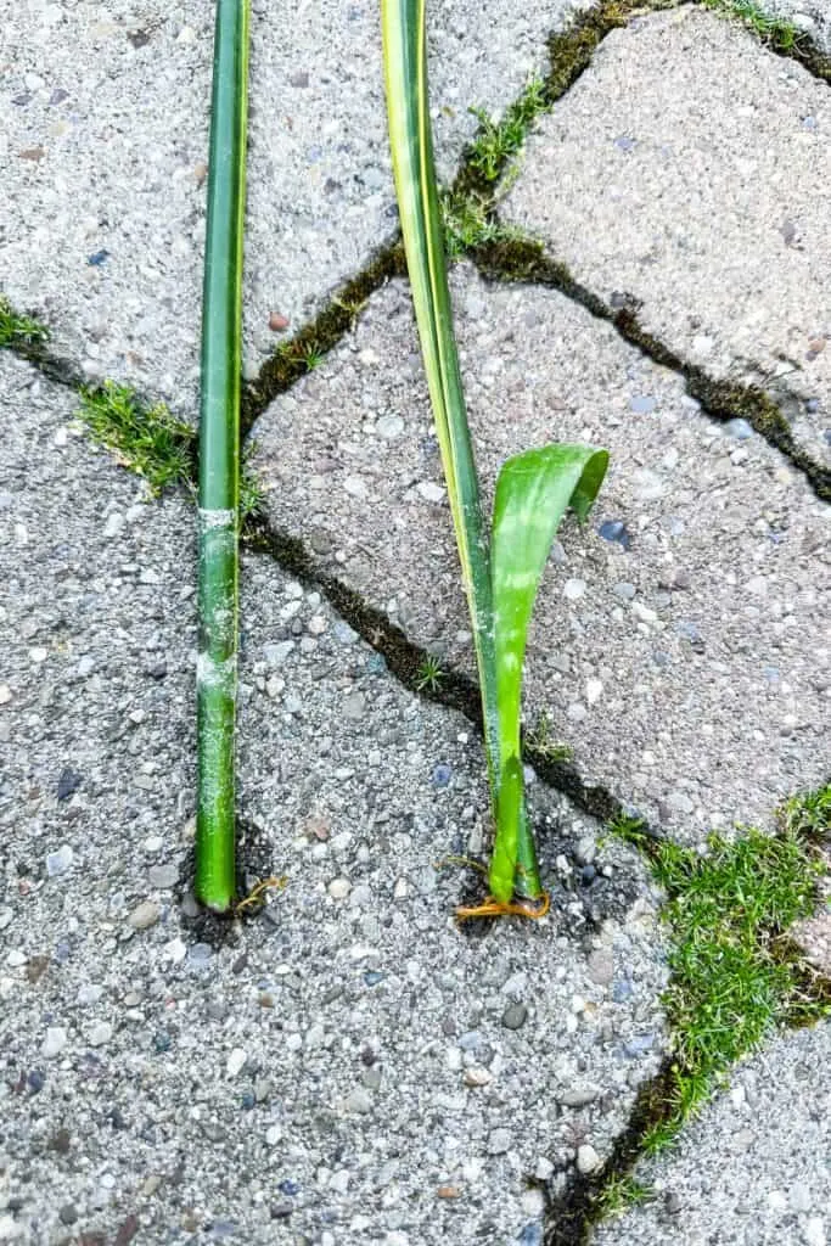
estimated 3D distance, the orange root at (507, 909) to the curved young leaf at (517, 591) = 95 millimeters
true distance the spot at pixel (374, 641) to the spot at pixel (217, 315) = 113 millimeters
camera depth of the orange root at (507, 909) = 503 millimeters
